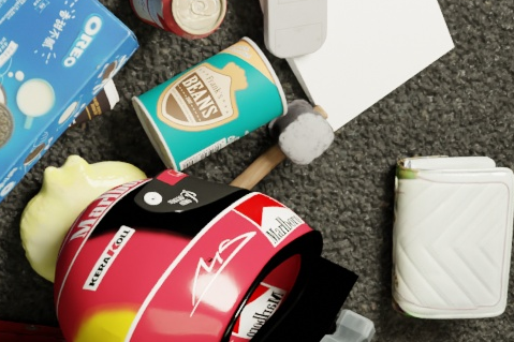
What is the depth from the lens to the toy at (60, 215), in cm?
111.8
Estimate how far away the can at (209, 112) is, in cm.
110.6
